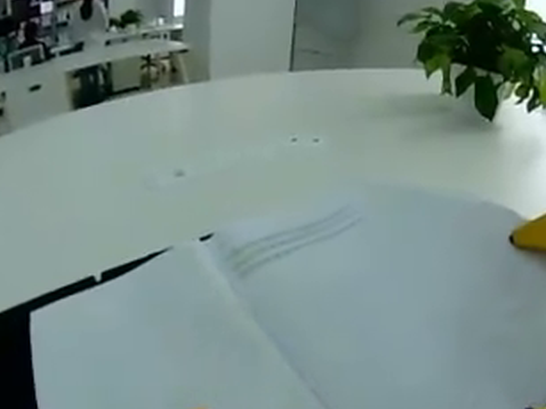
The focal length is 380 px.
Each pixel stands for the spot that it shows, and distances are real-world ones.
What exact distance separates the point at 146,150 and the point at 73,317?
36.0 centimetres

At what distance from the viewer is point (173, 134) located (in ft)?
2.131

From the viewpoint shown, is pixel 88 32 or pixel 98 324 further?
pixel 88 32

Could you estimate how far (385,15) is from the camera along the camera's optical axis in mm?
2683

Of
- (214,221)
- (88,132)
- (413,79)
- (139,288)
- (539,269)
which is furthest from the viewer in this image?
(413,79)

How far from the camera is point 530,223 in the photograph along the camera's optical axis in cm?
16.8

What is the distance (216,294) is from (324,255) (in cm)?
10.1

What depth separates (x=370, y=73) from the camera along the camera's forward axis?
4.021ft

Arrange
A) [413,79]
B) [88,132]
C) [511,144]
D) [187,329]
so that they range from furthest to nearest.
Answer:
[413,79]
[88,132]
[511,144]
[187,329]

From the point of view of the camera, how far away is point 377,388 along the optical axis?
0.205 m

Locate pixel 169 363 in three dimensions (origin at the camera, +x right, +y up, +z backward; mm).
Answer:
(-76, -105, -236)

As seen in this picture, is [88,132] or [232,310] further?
[88,132]

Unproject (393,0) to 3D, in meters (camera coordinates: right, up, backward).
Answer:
(0.852, 1.655, -2.573)

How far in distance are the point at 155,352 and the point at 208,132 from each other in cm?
46.1

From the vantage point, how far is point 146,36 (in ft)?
14.975

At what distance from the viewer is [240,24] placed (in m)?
2.646

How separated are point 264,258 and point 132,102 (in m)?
0.748

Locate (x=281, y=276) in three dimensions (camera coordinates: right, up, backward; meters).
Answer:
(0.007, -0.058, -0.304)

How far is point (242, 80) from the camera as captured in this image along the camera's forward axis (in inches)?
41.75

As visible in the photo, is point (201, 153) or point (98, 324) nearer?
point (98, 324)

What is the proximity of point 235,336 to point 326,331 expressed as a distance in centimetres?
6.4

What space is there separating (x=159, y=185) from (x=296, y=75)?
0.776 metres

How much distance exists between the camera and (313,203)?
41.4 centimetres
